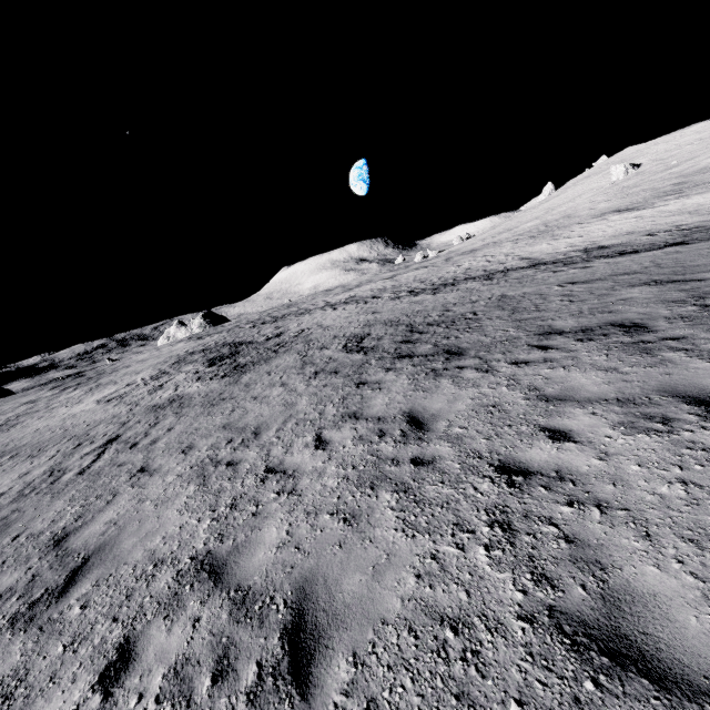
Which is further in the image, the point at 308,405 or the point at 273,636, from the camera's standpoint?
the point at 308,405

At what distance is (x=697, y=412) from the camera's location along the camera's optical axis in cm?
467

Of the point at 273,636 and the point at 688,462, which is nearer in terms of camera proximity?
the point at 273,636

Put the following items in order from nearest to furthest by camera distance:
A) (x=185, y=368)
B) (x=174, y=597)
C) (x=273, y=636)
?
(x=273, y=636), (x=174, y=597), (x=185, y=368)

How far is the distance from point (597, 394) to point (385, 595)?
4704 millimetres

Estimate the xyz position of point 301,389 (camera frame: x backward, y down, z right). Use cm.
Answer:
(-1125, 111, -171)

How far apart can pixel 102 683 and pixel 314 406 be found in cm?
635

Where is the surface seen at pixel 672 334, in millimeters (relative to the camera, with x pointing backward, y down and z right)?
(-7188, -416, 6435)

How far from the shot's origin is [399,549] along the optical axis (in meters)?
3.91

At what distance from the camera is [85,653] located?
3.78 metres

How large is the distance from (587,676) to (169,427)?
38.9 feet

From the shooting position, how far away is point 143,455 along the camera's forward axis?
31.4 ft

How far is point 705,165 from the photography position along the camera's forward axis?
3619 centimetres

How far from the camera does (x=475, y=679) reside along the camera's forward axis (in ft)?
8.39

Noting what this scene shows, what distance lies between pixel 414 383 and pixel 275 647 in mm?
6329

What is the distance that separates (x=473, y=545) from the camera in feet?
12.1

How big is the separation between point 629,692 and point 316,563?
2.85 m

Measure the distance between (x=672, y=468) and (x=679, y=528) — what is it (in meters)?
0.94

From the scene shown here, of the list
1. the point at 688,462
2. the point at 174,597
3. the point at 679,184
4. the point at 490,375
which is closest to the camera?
the point at 688,462

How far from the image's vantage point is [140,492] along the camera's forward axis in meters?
7.36

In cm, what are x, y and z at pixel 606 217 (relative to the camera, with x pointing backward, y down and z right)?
(-3359, -1297, 2378)

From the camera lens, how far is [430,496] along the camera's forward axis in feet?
15.1

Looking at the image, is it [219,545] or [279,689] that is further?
[219,545]
